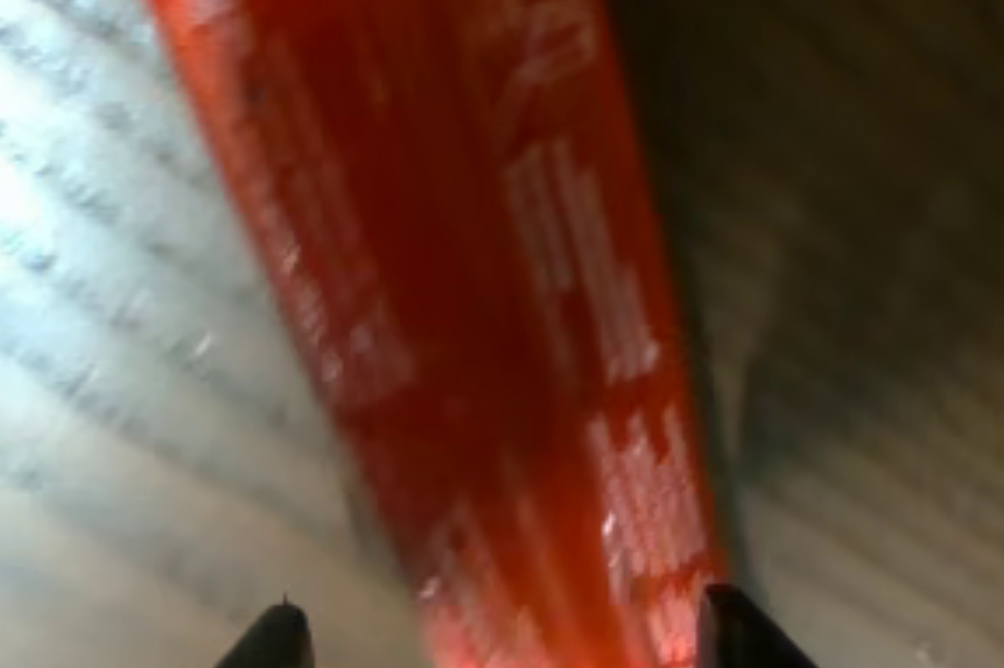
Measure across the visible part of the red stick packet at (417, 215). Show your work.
Physical size ≈ 3.0 cm
Endpoints: (269, 278), (630, 125)
Apparent size = √((630 − 269)² + (278 − 125)²) = 392 px
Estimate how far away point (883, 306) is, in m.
0.100
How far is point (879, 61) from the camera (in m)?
0.088
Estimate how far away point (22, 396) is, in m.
0.097
